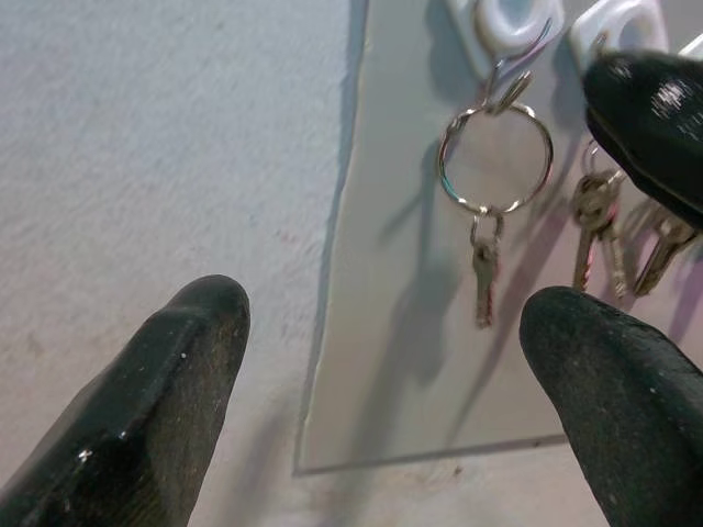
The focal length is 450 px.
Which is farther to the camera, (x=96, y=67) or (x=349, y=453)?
(x=349, y=453)

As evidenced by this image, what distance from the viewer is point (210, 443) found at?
80 millimetres

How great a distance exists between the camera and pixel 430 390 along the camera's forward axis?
205 millimetres

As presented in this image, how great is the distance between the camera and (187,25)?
12.9 cm

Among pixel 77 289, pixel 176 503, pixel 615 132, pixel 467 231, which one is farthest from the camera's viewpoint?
pixel 467 231

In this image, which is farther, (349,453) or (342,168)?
(349,453)

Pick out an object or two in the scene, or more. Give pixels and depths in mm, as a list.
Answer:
- keys (484, 264): 188 mm

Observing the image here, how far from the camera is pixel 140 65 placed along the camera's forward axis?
0.128 meters

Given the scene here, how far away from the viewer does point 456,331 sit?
196 mm

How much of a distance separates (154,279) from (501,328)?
5.78 inches

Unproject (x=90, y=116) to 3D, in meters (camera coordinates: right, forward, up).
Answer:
(-0.078, 0.129, 0.043)

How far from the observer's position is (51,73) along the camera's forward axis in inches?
4.81

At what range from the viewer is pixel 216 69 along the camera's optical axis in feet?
0.444

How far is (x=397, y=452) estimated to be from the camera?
0.213m

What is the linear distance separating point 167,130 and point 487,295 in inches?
5.53

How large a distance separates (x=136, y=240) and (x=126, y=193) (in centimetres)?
1.6

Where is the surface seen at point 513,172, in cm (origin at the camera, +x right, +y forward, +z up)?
(6.2, 17.7, 3.7)

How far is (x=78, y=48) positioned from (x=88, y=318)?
0.273 feet
